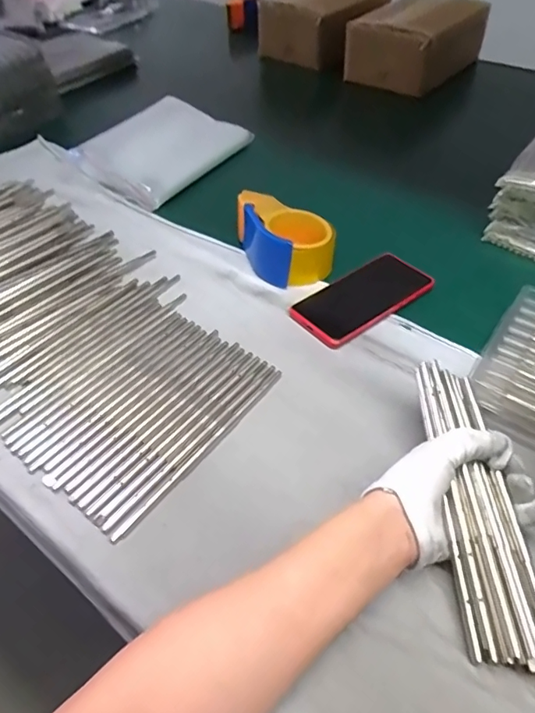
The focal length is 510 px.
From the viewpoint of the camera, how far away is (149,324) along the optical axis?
21.99 inches

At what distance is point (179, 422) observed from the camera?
1.521ft

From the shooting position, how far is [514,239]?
63.4cm

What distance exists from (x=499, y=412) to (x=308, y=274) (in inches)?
10.28

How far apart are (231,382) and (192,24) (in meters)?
1.30

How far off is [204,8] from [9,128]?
2.665ft

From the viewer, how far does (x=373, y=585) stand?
1.103 ft

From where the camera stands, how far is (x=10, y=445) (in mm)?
450

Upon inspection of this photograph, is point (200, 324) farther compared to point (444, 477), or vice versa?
point (200, 324)

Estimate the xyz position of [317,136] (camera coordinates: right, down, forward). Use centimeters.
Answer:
(11.2, -49.0, 113.7)

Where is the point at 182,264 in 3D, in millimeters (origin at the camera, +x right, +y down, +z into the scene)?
(-104, -114, 628)

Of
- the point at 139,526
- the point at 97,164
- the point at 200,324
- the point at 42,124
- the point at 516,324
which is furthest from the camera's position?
the point at 42,124

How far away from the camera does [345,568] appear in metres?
0.33

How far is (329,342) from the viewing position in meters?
0.54

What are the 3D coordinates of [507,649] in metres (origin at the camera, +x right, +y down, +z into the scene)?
(0.153, 0.186, 0.324)

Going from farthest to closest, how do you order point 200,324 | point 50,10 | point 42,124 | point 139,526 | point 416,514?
point 50,10 > point 42,124 > point 200,324 > point 139,526 > point 416,514

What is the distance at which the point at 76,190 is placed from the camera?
76.4 centimetres

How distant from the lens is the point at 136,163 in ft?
2.35

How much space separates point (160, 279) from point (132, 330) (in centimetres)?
8.9

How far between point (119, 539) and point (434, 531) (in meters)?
0.23

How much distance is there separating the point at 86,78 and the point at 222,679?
3.419 feet

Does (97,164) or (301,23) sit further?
(301,23)

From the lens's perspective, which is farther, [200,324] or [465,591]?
[200,324]
